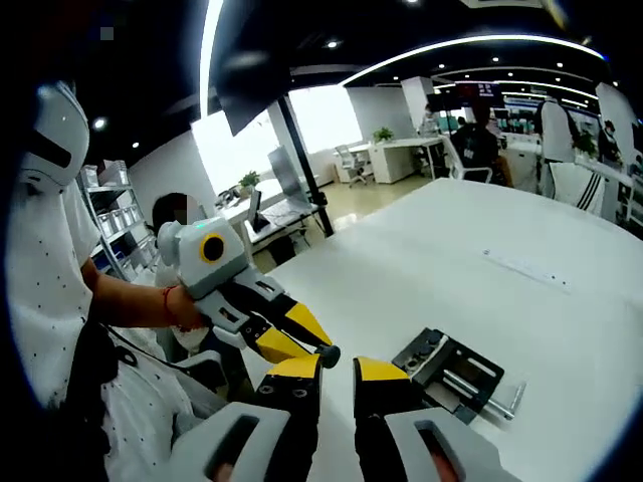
Judge whether the point at <305, 165> lies more than 100 cm away from the camera.
=> no
Which one is less deep in the scene, the point at <406, 171> or the point at <200, 248>?
=> the point at <200, 248>
whats closer to the camera the point at <296, 124> or the point at <309, 298>
=> the point at <309, 298>
Identify whichever of the point at <326, 250> and the point at <413, 379> lies farther from the camera.
=> the point at <326, 250>
Please estimate how far the point at <309, 298> lies from the point at <200, 248>.
=> 36.1 cm
Could you tell me how far apart the point at <296, 124> and the point at <326, 250> really are?
=> 430.3 cm
